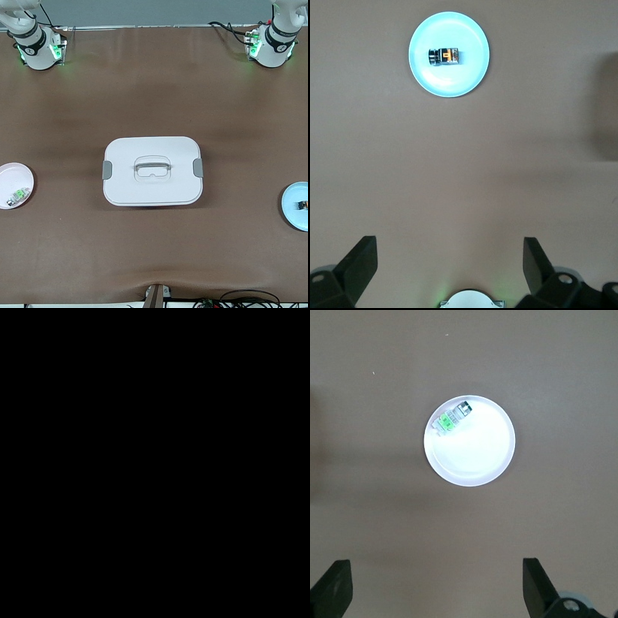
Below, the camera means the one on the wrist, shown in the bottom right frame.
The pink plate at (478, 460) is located 448 millimetres from the end effector's fingertips.
